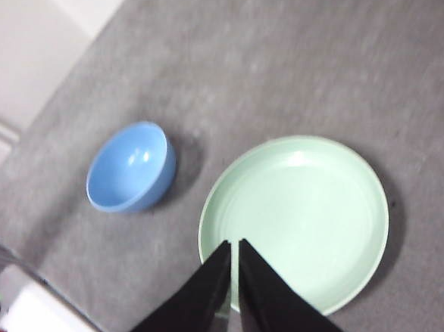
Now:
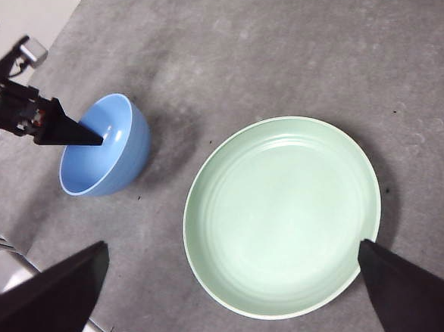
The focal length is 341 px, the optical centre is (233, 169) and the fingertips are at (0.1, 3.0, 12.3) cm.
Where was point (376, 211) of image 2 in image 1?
[384, 223]
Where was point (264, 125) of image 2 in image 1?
[275, 145]
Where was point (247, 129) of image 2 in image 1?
[259, 149]
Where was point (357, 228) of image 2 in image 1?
[366, 239]
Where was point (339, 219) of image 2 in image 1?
[348, 231]
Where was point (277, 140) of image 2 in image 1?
[288, 158]
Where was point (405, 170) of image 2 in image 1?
[409, 186]
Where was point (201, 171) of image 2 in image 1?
[215, 187]
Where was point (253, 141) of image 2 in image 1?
[265, 159]
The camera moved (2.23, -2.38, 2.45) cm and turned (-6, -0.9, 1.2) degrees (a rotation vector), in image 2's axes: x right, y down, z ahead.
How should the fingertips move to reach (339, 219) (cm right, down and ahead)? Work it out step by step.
Match in image 1: (348, 231)
Lens distortion: small
Without the rotation = (348, 231) rotated by (6, 0.9, -1.2) degrees = (353, 192)
Disparity in y = 192 - 219 = -27 px
Pixels from centre = 192 - 169 = 23 px
Depth = (focal length · move down - pixels from centre · move ahead) / disparity = (341 · (-2.38) - 23 · 2.45) / (-27) = (-811.58 - 56.35) / (-27) = -867.93 / (-27) = 32.1 cm
Right of the camera = (x - centre x) · depth / focal length = (339 - 233) · 32.1 / 341 = 10.0 cm
Down from the camera = (y - centre y) · depth / focal length = (219 - 169) · 32.1 / 341 = 4.7 cm
Offset = (right, down, depth) - fingertips = (10.0, 4.7, 32.1) - (0.1, 3.0, 12.3) = (9.9, 1.7, 19.8) cm
Between the fingers? no
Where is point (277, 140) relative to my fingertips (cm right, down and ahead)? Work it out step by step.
Match in image 1: (288, 158)
Lens distortion: small
Without the rotation = (288, 158) rotated by (6, 0.9, -1.2) degrees = (293, 121)
Disparity in y = 121 - 140 = -19 px
Pixels from centre = 121 - 169 = -48 px
Depth = (focal length · move down - pixels from centre · move ahead) / disparity = (341 · (-2.38) - (-48) · 2.45) / (-19) = (-811.58 - (-117.6)) / (-19) = -693.98 / (-19) = 36.5 cm
Right of the camera = (x - centre x) · depth / focal length = (277 - 233) · 36.5 / 341 = 4.7 cm
Down from the camera = (y - centre y) · depth / focal length = (140 - 169) · 36.5 / 341 = -3.1 cm
Offset = (right, down, depth) - fingertips = (4.7, -3.1, 36.5) - (0.1, 3.0, 12.3) = (4.6, -6.1, 24.2) cm
Between the fingers? no
